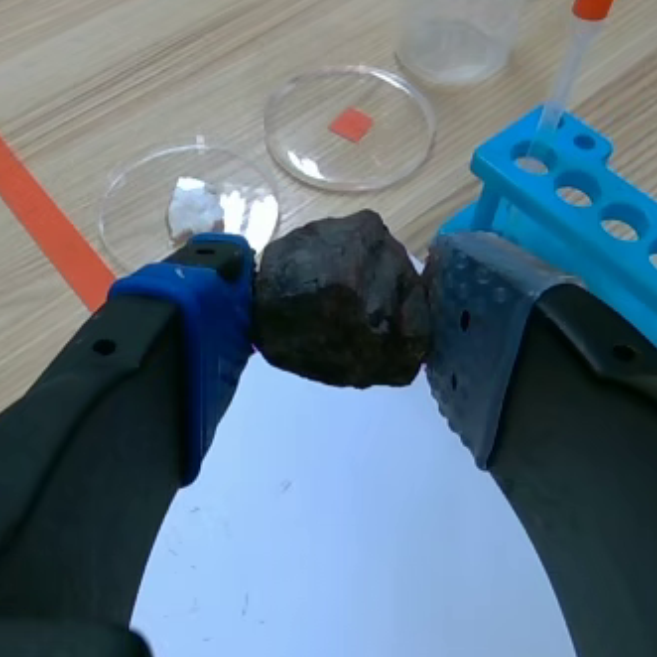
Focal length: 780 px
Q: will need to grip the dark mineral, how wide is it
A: ~0.032 m
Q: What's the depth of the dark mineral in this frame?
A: ~0.129 m
